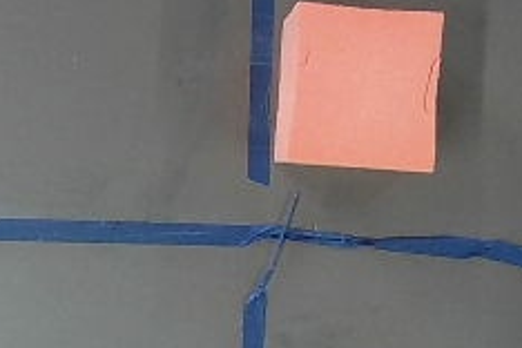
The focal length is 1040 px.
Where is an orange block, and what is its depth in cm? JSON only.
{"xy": [355, 105], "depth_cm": 40.7}
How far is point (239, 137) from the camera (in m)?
0.463
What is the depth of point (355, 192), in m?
0.469
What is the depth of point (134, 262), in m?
0.467
